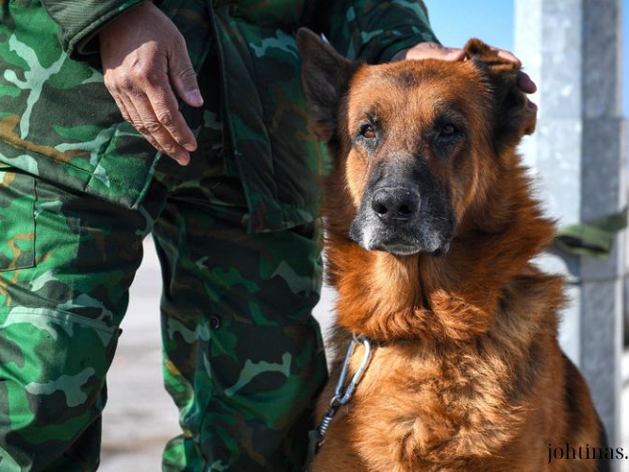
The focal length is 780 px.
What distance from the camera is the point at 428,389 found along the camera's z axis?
7.55 ft

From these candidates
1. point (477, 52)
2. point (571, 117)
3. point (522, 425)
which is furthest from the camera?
point (571, 117)

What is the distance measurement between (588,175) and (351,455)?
181 centimetres

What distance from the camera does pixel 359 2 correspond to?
261 centimetres

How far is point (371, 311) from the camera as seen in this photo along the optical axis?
2.51 meters

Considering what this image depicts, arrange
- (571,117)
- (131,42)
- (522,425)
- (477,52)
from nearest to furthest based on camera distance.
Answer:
(131,42) < (522,425) < (477,52) < (571,117)

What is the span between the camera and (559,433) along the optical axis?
7.92ft

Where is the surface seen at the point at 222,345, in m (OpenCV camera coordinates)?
(-0.28, 0.33, 2.38)

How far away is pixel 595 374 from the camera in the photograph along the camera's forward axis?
360cm

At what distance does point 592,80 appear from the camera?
3378mm

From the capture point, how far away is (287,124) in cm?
244

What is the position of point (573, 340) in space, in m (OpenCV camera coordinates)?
(1.17, 0.47, 3.55)

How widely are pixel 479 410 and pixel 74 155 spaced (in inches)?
51.8

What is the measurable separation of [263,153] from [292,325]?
22.1 inches

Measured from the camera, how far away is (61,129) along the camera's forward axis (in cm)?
188

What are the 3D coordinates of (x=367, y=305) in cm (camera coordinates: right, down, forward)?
(17, 22, 251)

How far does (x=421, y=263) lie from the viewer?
99.3 inches

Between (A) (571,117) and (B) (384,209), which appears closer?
(B) (384,209)

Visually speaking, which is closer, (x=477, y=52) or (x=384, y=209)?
(x=384, y=209)

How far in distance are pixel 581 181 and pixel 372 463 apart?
69.2 inches

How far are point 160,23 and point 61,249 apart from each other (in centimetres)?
58

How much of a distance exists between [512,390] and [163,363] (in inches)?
43.8

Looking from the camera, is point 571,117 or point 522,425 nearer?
point 522,425
